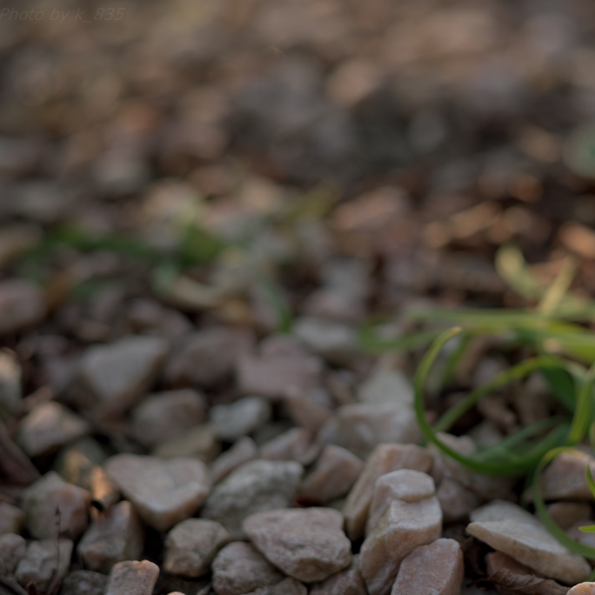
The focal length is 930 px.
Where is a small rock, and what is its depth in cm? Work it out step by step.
Position in the image: (525, 542)
Opposite edges: (474, 511), (586, 577)
Apparent span = √((586 - 474)² + (577 - 511)²) = 130 px
Actual span ≈ 3.9 cm
Depth = focal length × actual span / apparent span = 930 × 3.9 / 130 = 27.9 cm
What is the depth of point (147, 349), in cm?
36.9
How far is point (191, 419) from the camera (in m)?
0.351
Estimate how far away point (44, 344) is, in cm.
38.4
